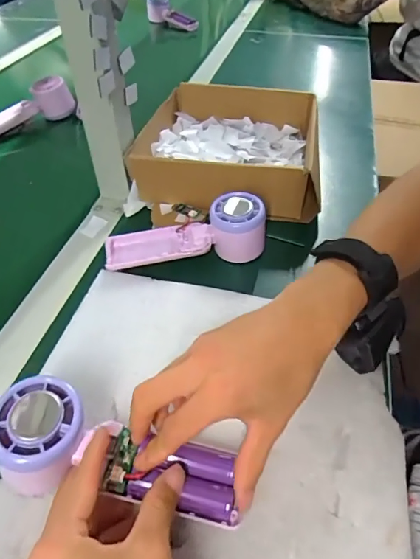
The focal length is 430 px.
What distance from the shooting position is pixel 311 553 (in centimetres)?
29.1

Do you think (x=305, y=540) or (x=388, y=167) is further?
(x=388, y=167)

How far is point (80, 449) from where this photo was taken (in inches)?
12.13

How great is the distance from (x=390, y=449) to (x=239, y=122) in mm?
452

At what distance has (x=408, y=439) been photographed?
1.681 ft

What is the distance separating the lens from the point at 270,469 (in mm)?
319

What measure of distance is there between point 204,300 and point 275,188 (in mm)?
154

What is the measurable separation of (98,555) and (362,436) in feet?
0.617

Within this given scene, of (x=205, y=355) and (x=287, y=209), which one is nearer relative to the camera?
(x=205, y=355)

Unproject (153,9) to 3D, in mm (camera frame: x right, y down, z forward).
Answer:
(-146, -692, 1011)

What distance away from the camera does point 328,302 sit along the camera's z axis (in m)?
0.302

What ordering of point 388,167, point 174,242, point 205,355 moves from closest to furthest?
1. point 205,355
2. point 174,242
3. point 388,167

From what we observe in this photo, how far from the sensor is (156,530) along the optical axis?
254mm

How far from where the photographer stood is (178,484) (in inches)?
11.33

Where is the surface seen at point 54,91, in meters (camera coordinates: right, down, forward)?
(-0.252, -0.305, 0.666)

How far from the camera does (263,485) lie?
31.3 cm

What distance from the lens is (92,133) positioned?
46.3 centimetres

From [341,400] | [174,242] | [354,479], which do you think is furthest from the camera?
[174,242]

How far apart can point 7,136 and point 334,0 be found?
837 millimetres

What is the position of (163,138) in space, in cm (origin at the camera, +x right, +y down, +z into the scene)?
(-6.3, -19.3, 56.5)

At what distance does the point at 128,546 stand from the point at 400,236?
0.923ft

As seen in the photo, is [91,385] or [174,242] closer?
[91,385]

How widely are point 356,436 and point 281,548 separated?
0.285 feet
